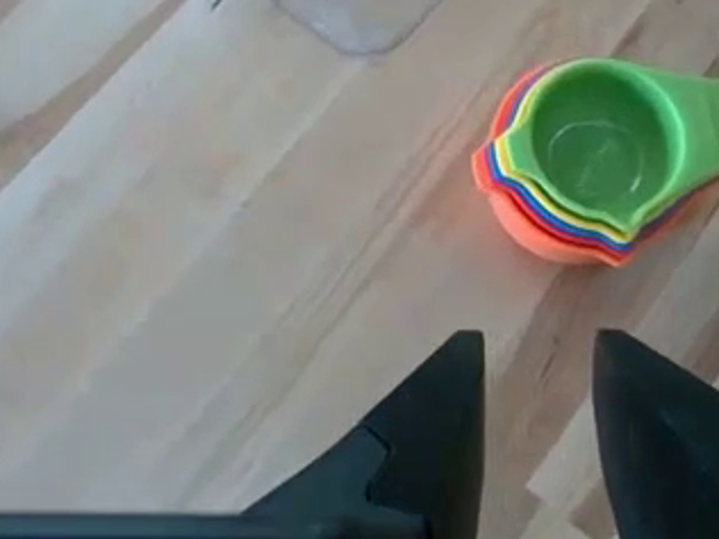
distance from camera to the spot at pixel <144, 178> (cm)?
roughly 35.7 centimeters
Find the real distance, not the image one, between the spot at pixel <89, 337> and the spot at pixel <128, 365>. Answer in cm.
roughly 2.1 centimeters
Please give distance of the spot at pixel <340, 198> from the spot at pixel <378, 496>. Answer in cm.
roughly 29.2 centimeters
